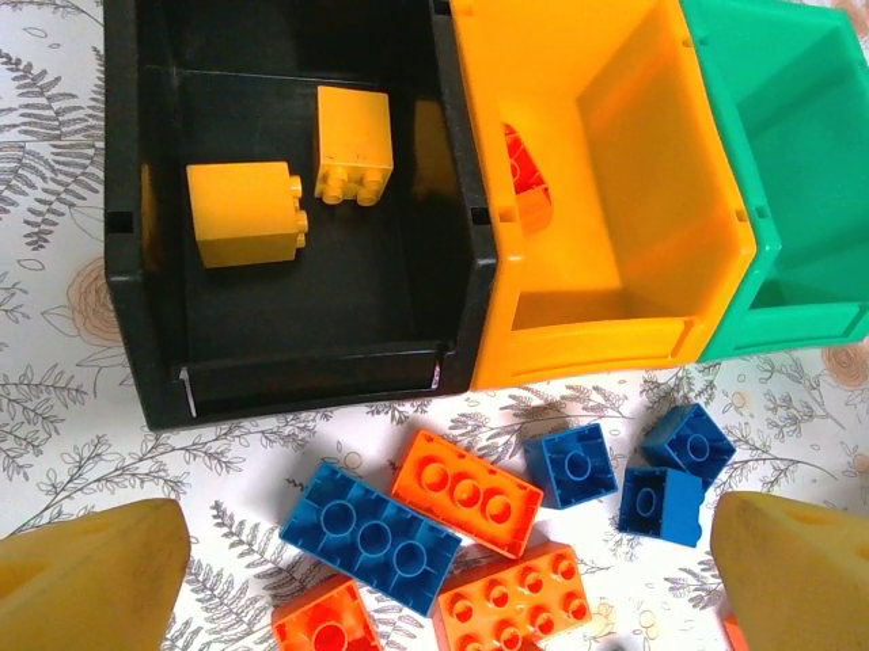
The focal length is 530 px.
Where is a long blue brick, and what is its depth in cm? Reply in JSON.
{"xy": [368, 535], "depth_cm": 20.5}
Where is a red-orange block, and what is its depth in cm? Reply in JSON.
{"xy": [466, 492], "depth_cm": 23.2}
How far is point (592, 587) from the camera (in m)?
0.246
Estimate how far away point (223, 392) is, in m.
0.183
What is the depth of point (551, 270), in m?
0.280
